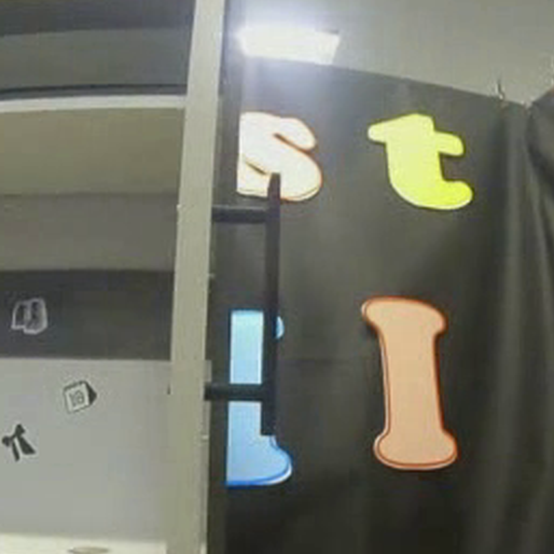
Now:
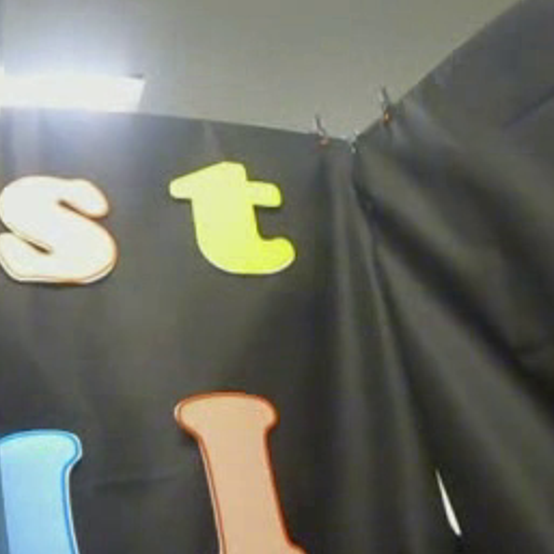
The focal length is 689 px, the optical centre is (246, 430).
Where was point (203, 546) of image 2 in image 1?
[372, 419]
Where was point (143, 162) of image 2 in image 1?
[345, 108]
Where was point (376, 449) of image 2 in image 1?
[526, 366]
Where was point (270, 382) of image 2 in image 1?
[443, 298]
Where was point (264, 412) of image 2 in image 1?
[435, 319]
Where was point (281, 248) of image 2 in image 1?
[460, 190]
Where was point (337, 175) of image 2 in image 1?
[513, 134]
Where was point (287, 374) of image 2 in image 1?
[459, 294]
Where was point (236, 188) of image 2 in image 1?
[424, 136]
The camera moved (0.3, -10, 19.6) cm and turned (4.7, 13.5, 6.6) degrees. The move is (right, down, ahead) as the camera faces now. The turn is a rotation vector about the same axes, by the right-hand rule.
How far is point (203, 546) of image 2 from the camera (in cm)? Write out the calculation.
In image 1: (372, 419)
Lens distortion: too large to triangulate
Estimated depth ≈ 86.9 cm
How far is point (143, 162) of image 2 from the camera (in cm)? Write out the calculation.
In image 1: (345, 108)
Lens distortion: too large to triangulate
Estimated depth ≈ 107.1 cm
